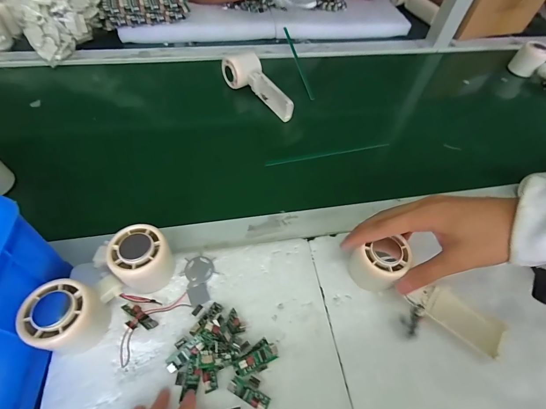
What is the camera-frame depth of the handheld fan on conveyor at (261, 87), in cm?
52.8
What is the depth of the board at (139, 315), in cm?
29.2
